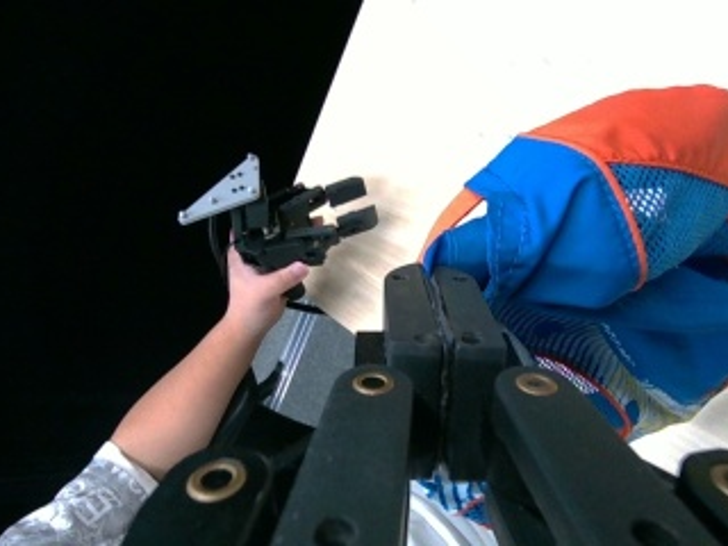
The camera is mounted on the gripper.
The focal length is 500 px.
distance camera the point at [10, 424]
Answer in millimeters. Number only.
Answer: 1269
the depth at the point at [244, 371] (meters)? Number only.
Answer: 0.556
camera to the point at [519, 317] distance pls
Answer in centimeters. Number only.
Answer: 13.4
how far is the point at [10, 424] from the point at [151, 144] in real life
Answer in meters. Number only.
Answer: 0.793
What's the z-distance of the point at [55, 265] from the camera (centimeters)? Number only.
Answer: 117.4
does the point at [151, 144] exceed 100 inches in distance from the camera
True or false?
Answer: false
